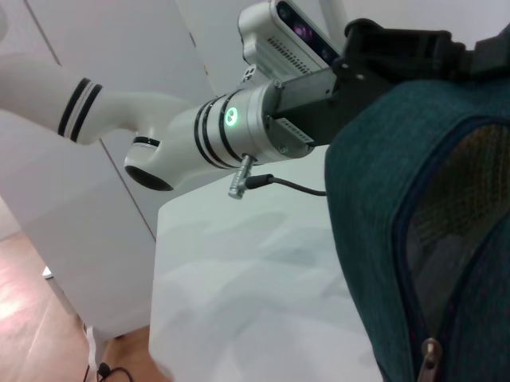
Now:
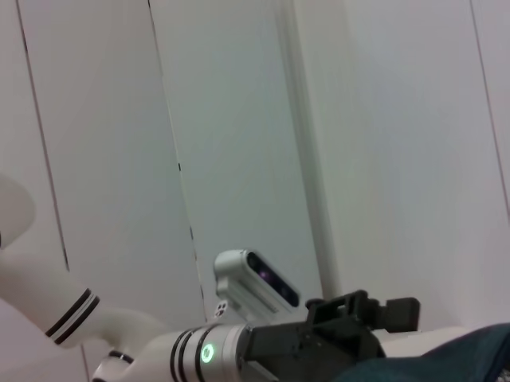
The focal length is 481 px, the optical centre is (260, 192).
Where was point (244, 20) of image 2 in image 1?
out of view
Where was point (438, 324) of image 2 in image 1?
hidden
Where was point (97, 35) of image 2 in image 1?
out of view
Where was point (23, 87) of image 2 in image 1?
out of view
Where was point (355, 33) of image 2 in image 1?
out of view
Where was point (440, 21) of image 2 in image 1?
out of view
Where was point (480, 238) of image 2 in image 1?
out of view
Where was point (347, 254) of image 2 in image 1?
hidden
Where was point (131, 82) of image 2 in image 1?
out of view
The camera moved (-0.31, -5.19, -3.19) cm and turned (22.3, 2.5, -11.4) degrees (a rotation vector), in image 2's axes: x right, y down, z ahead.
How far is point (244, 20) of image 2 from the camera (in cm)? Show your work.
Match in image 1: out of view, so can't triangulate
Estimated depth ≈ 134.5 cm
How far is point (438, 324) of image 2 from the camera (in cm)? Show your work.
Match in image 1: hidden, so can't triangulate
Estimated depth ≈ 85.6 cm
